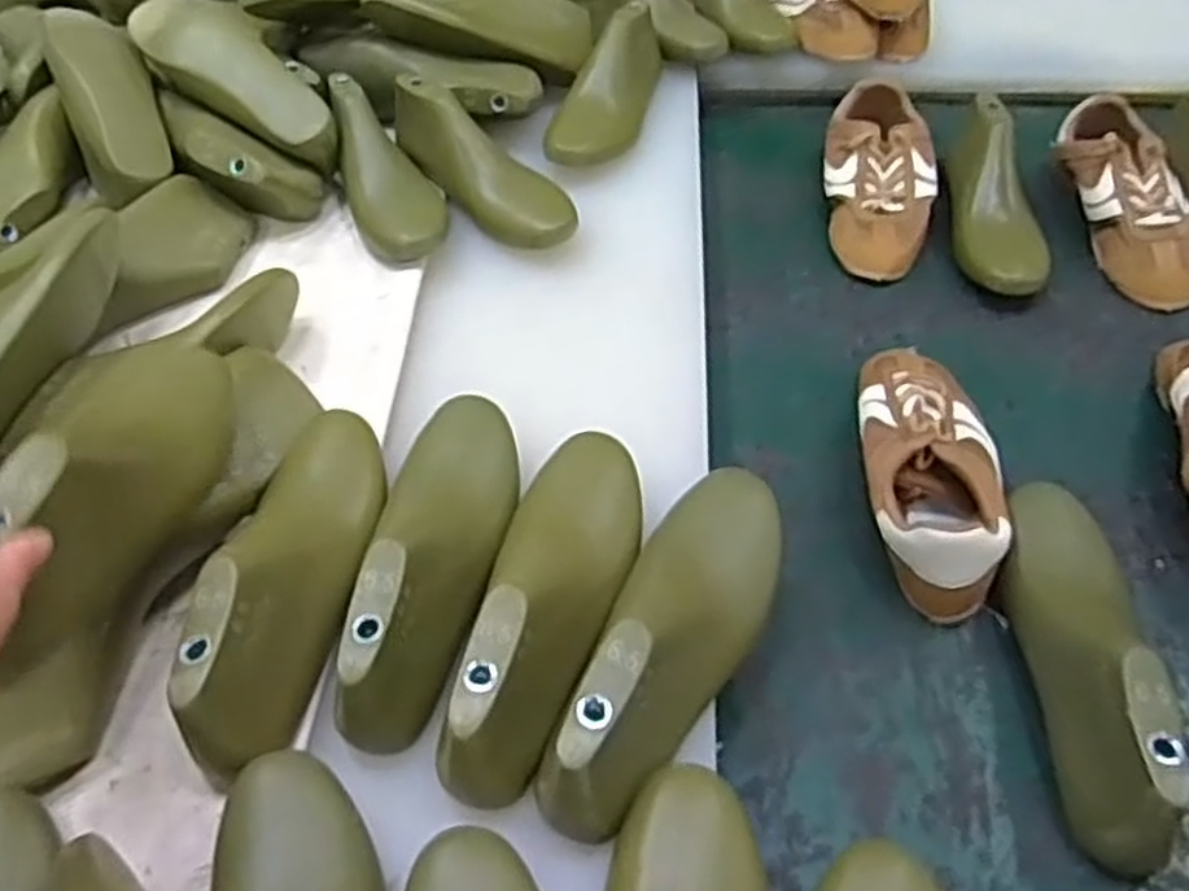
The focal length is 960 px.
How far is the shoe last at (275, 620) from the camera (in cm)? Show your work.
Opposite edges: (345, 410), (208, 779)
Physical size ≈ 22.7 cm
Size in pixels = √((345 - 208)² + (779 - 410)²) = 394 px
Depth = focal length × physical size / size in pixels = 960 × 22.7 / 394 = 55.3 cm
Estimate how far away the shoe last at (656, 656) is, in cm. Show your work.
Opposite edges: (759, 477), (578, 842)
Physical size ≈ 22.0 cm
Size in pixels = √((759 - 578)² + (842 - 477)²) = 407 px
Depth = focal length × physical size / size in pixels = 960 × 22.0 / 407 = 51.9 cm
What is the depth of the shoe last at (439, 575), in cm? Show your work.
Opposite edges: (491, 402), (356, 748)
Physical size ≈ 21.8 cm
Size in pixels = √((491 - 356)² + (748 - 402)²) = 371 px
Depth = focal length × physical size / size in pixels = 960 × 21.8 / 371 = 56.4 cm
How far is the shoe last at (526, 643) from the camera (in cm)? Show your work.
Opposite edges: (619, 441), (452, 796)
Physical size ≈ 22.3 cm
Size in pixels = √((619 - 452)² + (796 - 441)²) = 392 px
Depth = focal length × physical size / size in pixels = 960 × 22.3 / 392 = 54.6 cm
